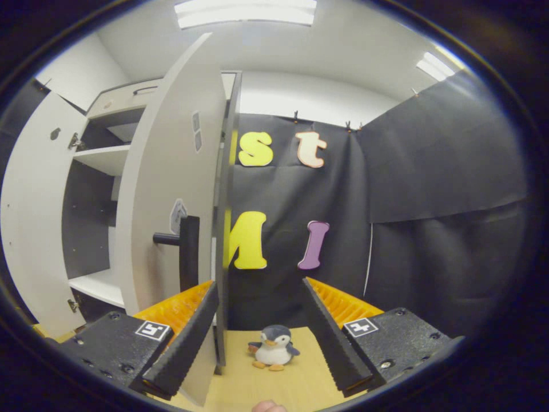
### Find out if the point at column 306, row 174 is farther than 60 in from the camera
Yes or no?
No

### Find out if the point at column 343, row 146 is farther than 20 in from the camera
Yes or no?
Yes

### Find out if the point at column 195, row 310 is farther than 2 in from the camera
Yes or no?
Yes

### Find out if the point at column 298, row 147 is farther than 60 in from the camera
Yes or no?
No

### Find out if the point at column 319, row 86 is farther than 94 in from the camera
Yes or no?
No

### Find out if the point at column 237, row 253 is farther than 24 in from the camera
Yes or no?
Yes

